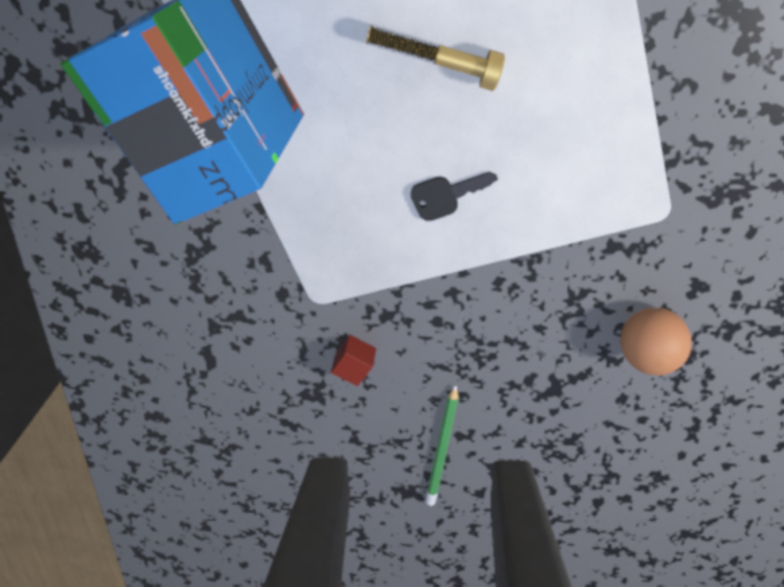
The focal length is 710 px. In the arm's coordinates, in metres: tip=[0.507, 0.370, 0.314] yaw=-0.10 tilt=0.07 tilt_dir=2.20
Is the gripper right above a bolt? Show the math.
Bolt: at (445, 57)
Where the gripper would land: (453, 71)
Offset right in the picture ~ -0.003 m
Offset up in the picture ~ 0.011 m
Picture right, in the arm's axes = (cos(yaw), sin(yaw)) = (cos(-0.10), sin(-0.10)) = (0.995, -0.100)
Picture up, in the arm's axes = (-sin(yaw), cos(yaw)) = (0.100, 0.995)
Move = offset right * picture right + offset up * picture up = -0.003 * (0.995, -0.100) + 0.011 * (0.100, 0.995) = (-0.002, 0.011) m
New position = tip + move = (0.507, 0.370) + (-0.002, 0.011) = (0.505, 0.381) m
Length of the move = sqrt((-0.002)**2 + 0.011**2) = 0.011 m
Lined up (within 0.02 m)? 0.011 < 0.02, so yes
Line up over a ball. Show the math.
Ball: at (655, 341)
Where the gripper would land: (453, 71)
Offset right in the picture ~ 0.120 m
Offset up in the picture ~ -0.138 m
Picture right, in the arm's axes = (cos(yaw), sin(yaw)) = (cos(-0.10), sin(-0.10)) = (0.995, -0.100)
Picture up, in the arm's axes = (-sin(yaw), cos(yaw)) = (0.100, 0.995)
Move = offset right * picture right + offset up * picture up = 0.120 * (0.995, -0.100) + (-0.138) * (0.100, 0.995) = (0.106, -0.149) m
New position = tip + move = (0.507, 0.370) + (0.106, -0.149) = (0.613, 0.221) m
Length of the move = sqrt(0.106**2 + (-0.149)**2) = 0.183 m
Lined up before the move (within 0.02 m)? 0.183 >= 0.02, so no
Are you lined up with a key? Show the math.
Key: at (446, 194)
Where the gripper would land: (453, 71)
Offset right in the picture ~ 0.000 m
Offset up in the picture ~ -0.067 m
Picture right, in the arm's axes = (cos(yaw), sin(yaw)) = (cos(-0.10), sin(-0.10)) = (0.995, -0.100)
Picture up, in the arm's axes = (-sin(yaw), cos(yaw)) = (0.100, 0.995)
Move = offset right * picture right + offset up * picture up = 0.000 * (0.995, -0.100) + (-0.067) * (0.100, 0.995) = (-0.007, -0.067) m
New position = tip + move = (0.507, 0.370) + (-0.007, -0.067) = (0.500, 0.303) m
Length of the move = sqrt((-0.007)**2 + (-0.067)**2) = 0.067 m
Lined up (within 0.02 m)? 0.067 >= 0.02, so no
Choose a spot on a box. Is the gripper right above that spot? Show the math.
Box: at (191, 98)
Where the gripper would land: (453, 71)
Offset right in the picture ~ -0.100 m
Offset up in the picture ~ 0.012 m (measured parallel to the ground, though from here the point appears below the landing spot)
Picture right, in the arm's axes = (cos(yaw), sin(yaw)) = (cos(-0.10), sin(-0.10)) = (0.995, -0.100)
Picture up, in the arm's axes = (-sin(yaw), cos(yaw)) = (0.100, 0.995)
Move = offset right * picture right + offset up * picture up = -0.100 * (0.995, -0.100) + 0.012 * (0.100, 0.995) = (-0.098, 0.022) m
New position = tip + move = (0.507, 0.370) + (-0.098, 0.022) = (0.409, 0.392) m
Length of the move = sqrt((-0.098)**2 + 0.022**2) = 0.100 m
Lined up (within 0.02 m)? 0.100 >= 0.02, so no
